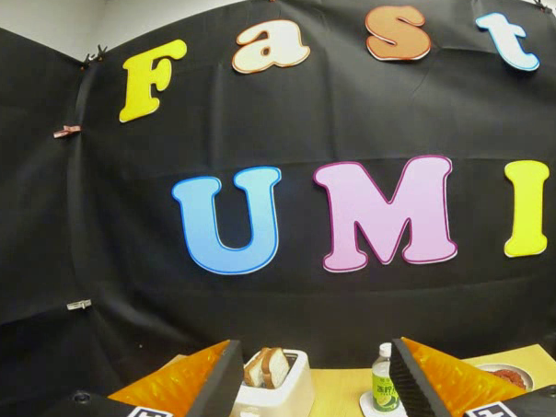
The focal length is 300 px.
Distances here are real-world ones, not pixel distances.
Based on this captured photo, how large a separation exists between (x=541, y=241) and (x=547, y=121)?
428 mm

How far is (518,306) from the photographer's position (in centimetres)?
63.1

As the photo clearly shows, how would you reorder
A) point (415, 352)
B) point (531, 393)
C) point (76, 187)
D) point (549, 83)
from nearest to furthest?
point (531, 393)
point (415, 352)
point (549, 83)
point (76, 187)

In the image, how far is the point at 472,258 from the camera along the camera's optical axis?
2.199ft

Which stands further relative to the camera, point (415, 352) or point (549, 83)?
point (549, 83)

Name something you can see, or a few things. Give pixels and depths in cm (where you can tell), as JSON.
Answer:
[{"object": "small green-labelled bottle", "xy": [383, 382]}, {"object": "white toaster", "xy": [272, 405], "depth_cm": 41.9}, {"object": "dish", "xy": [517, 371], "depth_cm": 43.3}]

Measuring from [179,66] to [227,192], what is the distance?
54.9 centimetres

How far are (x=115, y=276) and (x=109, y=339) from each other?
31.1 centimetres

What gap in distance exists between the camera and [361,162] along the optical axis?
0.741 m

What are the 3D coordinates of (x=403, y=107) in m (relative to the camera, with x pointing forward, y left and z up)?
(0.716, -0.324, 0.318)

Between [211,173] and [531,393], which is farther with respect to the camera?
[211,173]

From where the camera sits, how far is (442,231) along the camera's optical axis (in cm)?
68.4

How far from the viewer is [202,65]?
2.845 feet

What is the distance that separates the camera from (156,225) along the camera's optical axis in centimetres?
90.4

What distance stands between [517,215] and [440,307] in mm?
370

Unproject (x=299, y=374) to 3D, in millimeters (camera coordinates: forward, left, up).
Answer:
(525, -33, -384)

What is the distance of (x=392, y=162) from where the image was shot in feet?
2.349

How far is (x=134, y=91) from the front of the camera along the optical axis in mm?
936
